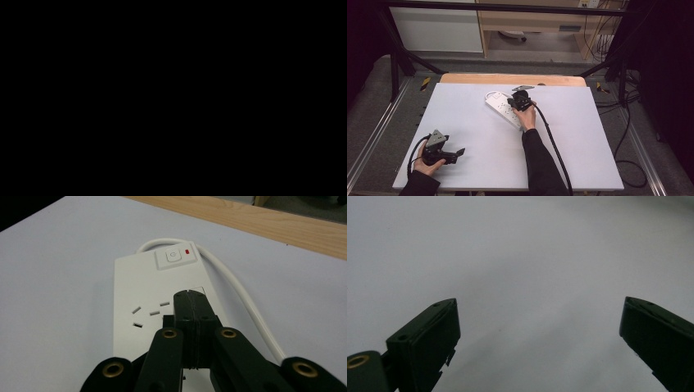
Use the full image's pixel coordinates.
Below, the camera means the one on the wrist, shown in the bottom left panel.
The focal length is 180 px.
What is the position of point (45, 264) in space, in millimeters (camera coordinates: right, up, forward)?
(-174, 40, 240)

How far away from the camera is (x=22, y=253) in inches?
10.35

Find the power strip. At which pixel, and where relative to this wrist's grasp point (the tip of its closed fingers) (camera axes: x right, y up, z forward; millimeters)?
(139,285), offset (-39, 14, 48)

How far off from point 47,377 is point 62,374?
0.044 feet

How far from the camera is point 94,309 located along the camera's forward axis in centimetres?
18.4

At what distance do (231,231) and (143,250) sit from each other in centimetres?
11.5

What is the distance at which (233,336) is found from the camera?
0.070 m

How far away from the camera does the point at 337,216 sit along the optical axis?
47.63 inches

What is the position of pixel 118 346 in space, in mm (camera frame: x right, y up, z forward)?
(-39, -38, 129)

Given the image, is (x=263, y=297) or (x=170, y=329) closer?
(x=170, y=329)

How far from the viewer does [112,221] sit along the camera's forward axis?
28.1 centimetres

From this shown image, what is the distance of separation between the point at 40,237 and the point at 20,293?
115 millimetres

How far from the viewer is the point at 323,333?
0.140 metres

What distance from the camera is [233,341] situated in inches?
2.63

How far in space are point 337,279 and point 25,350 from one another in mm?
301

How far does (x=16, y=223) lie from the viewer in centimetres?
31.8

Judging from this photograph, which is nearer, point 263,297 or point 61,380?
point 61,380
